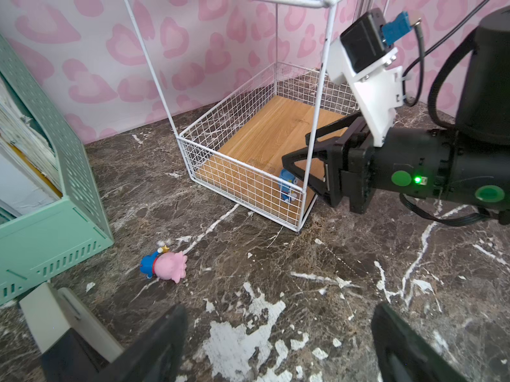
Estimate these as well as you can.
The pink toy at pixel [169, 265] appears at a camera distance of 0.249 metres.
The side of the gripper that the pink toy at pixel [169, 265] is on is the left.
